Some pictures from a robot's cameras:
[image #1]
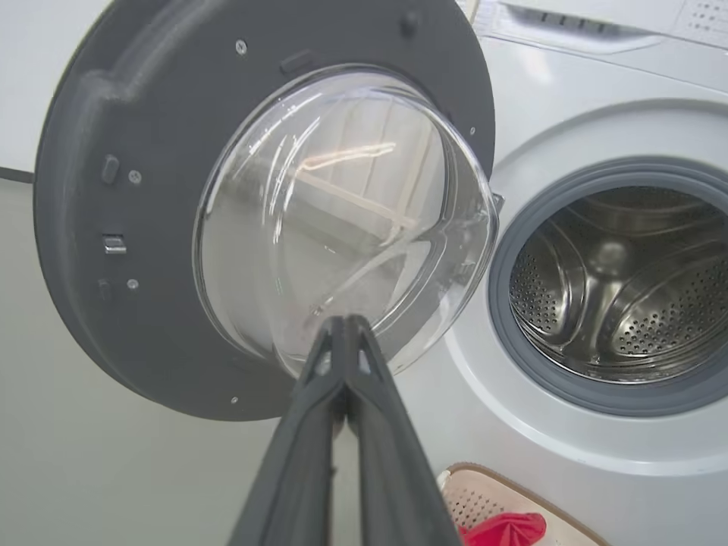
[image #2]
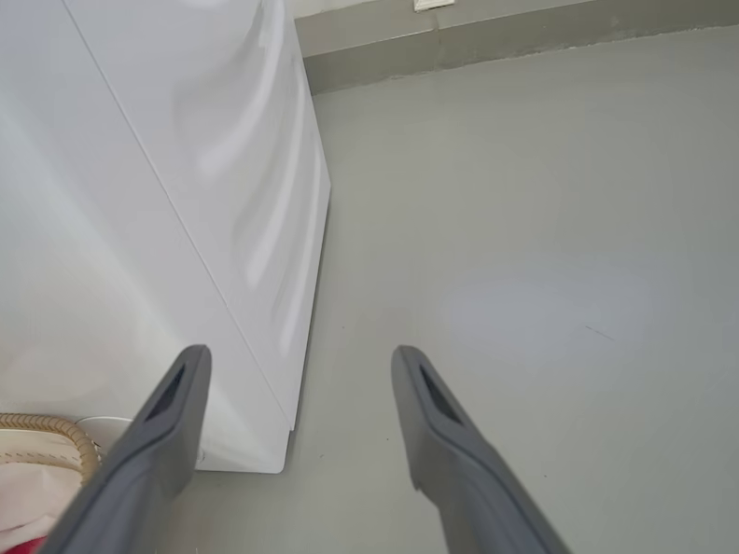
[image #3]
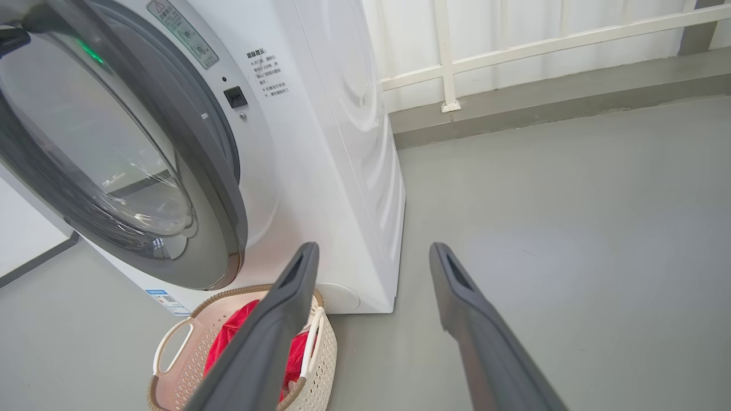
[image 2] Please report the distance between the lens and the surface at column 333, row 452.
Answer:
0.436 m
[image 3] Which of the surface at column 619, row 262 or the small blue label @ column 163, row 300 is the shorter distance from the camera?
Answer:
the surface at column 619, row 262
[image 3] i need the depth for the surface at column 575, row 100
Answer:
0.963 m
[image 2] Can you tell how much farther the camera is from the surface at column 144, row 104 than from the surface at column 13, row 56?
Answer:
0.077 m
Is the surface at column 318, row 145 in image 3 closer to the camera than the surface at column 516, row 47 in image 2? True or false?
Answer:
true
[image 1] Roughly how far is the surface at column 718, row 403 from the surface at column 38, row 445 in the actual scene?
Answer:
1.004 m
